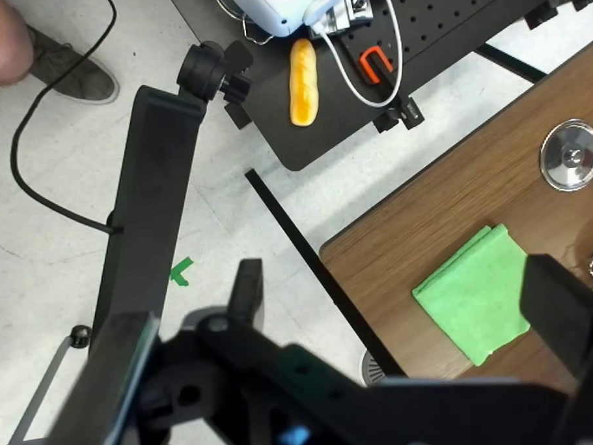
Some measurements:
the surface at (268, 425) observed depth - 96 mm
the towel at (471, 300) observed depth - 665 mm
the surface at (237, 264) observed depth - 1348 mm
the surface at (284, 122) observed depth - 584 mm
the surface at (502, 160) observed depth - 638 mm
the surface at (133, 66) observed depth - 1200 mm
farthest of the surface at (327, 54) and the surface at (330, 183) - the surface at (330, 183)
